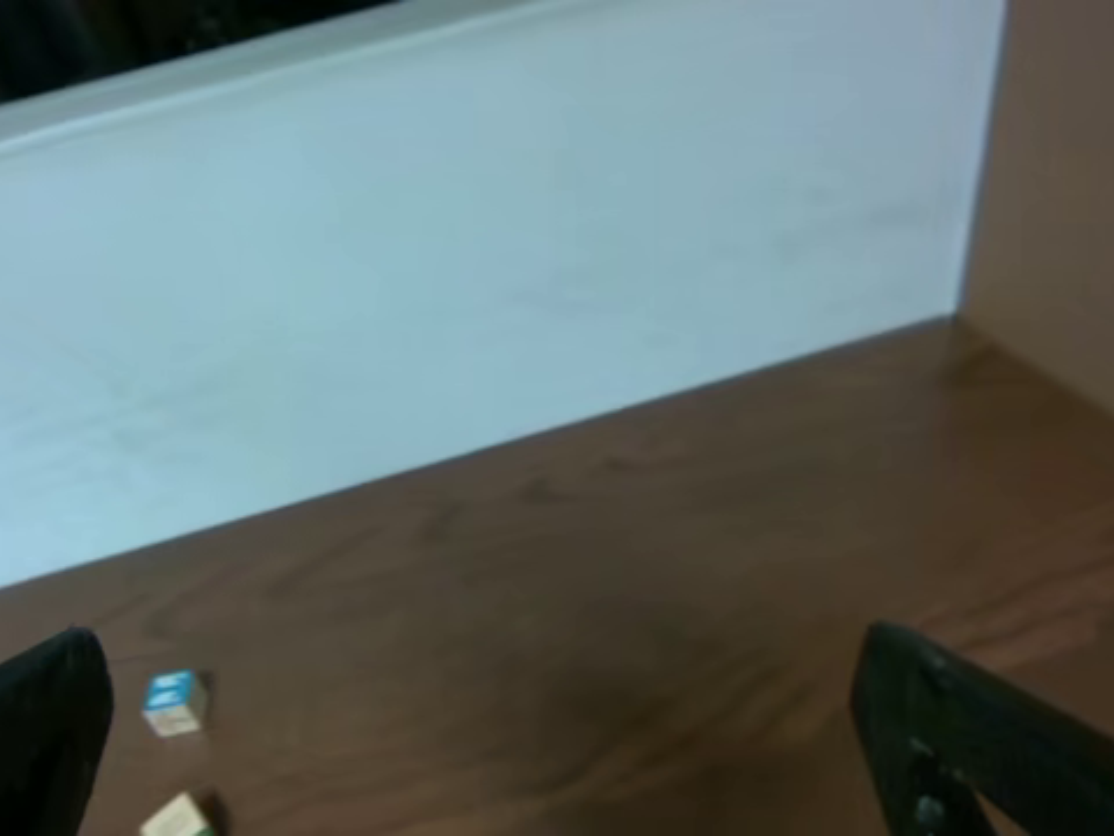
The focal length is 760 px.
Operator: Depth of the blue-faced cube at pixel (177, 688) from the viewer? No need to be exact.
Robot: 51 cm
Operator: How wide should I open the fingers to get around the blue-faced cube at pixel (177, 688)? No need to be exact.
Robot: 4 cm
